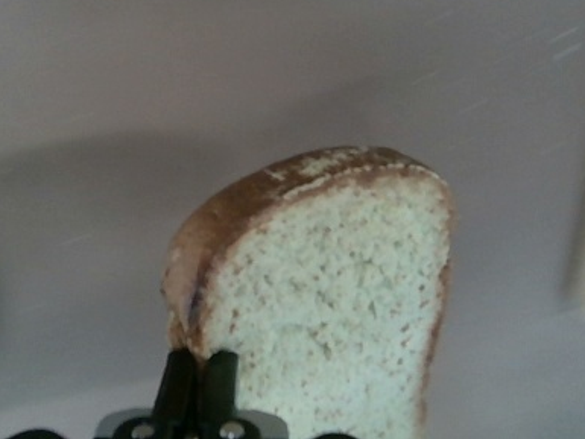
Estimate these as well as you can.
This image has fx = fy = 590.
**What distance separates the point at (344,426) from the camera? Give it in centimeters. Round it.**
20 cm

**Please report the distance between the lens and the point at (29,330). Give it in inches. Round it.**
12 in

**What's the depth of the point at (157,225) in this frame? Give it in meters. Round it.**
0.30 m

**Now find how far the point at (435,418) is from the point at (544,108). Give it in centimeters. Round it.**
24 cm

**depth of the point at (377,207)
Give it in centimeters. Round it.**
18 cm

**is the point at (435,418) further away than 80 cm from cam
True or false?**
false

